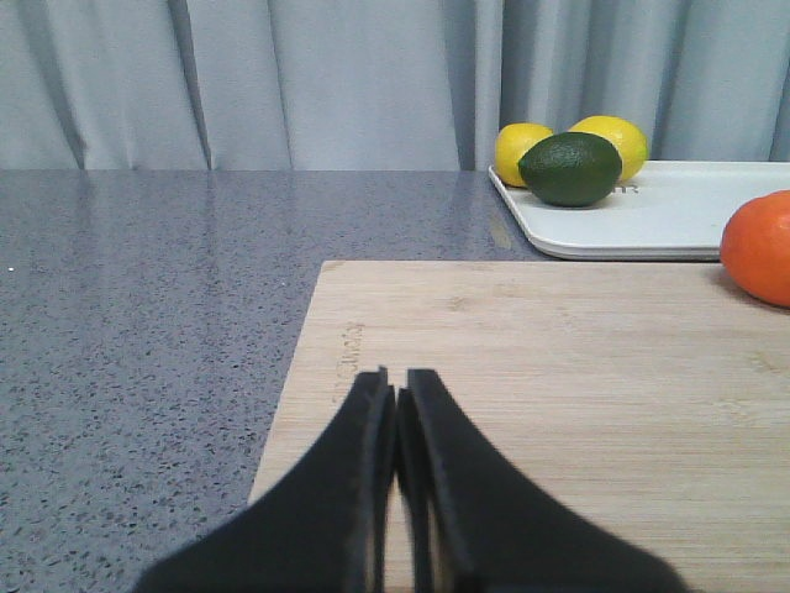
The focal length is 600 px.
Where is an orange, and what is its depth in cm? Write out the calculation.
Position in the image: (759, 247)
Edges: (754, 199), (754, 297)
Apparent size = 297 − 199 = 98 px
Actual size ≈ 5.4 cm
Distance = focal length × actual size ÷ apparent size = 600 × 5.4 ÷ 98 = 33.1 cm
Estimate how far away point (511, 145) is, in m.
0.59
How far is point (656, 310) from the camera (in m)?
0.33
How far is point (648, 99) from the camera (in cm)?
67.4
